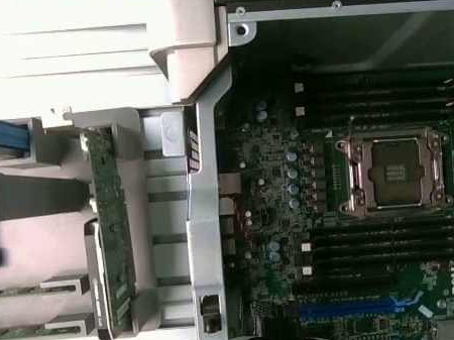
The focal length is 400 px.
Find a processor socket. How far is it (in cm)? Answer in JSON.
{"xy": [394, 165], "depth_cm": 35.1}
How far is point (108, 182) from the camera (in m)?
0.311
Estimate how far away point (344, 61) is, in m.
0.330
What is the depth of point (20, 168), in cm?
35.9
